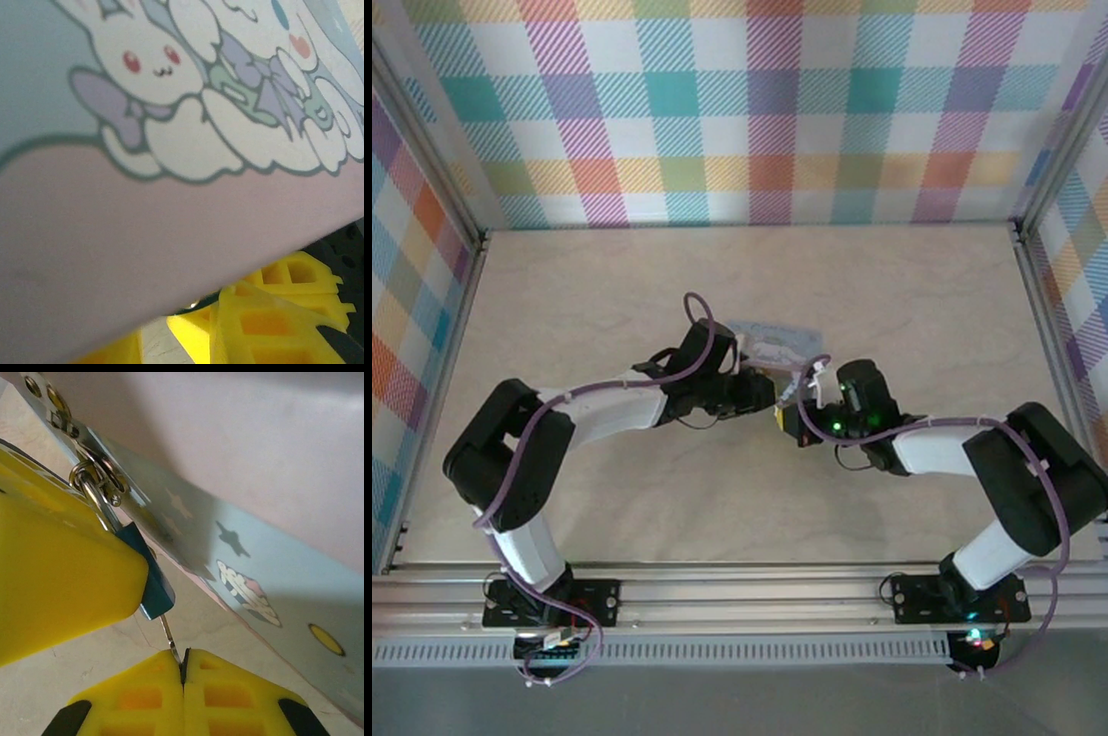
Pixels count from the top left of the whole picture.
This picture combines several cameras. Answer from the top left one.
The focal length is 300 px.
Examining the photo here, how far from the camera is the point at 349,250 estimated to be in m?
0.136

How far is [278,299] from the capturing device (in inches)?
2.94

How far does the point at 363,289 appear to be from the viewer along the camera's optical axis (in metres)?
0.119

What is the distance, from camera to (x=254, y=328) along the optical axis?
0.072 meters

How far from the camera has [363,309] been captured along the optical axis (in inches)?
4.28

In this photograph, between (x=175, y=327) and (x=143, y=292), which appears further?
(x=175, y=327)

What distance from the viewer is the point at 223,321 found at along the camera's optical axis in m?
0.065

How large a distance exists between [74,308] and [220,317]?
0.039m

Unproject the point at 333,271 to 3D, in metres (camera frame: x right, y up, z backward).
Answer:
(0.061, -0.036, -0.121)

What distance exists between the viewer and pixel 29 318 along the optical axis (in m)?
0.034

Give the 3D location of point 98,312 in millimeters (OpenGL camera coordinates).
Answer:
(-11, -17, -39)

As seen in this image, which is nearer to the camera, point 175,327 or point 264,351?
point 264,351

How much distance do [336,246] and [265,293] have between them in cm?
8.0

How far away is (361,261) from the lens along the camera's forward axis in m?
0.130

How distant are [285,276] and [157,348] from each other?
104 millimetres

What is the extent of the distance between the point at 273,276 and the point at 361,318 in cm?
3.2
